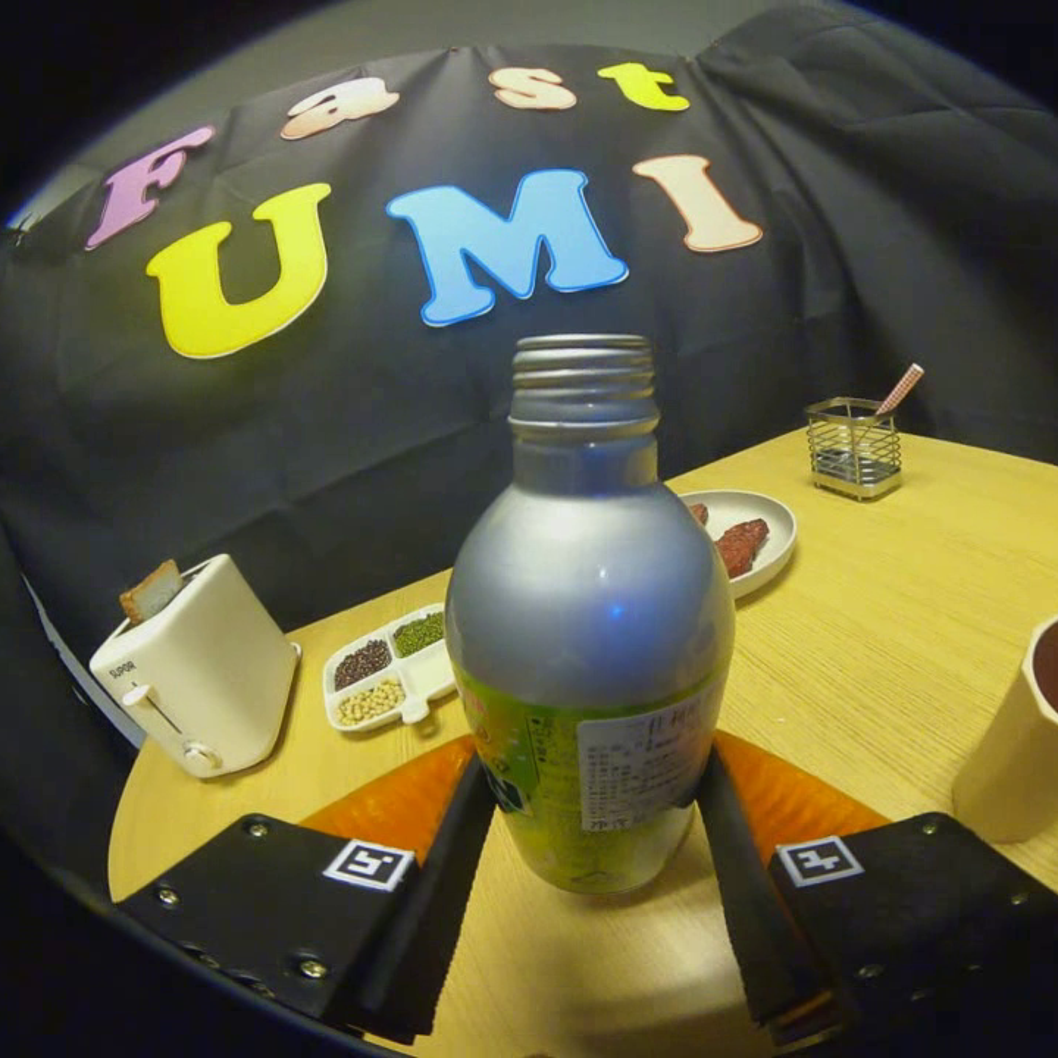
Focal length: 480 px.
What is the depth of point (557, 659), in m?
0.08
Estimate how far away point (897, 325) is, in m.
0.71
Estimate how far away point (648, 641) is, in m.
0.08
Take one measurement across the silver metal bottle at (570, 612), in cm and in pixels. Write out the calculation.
Physical size ≈ 5.8 cm
Endpoints: (445, 604), (734, 624)
Size in pixels = √((734 − 445)² + (624 − 604)²) = 290 px
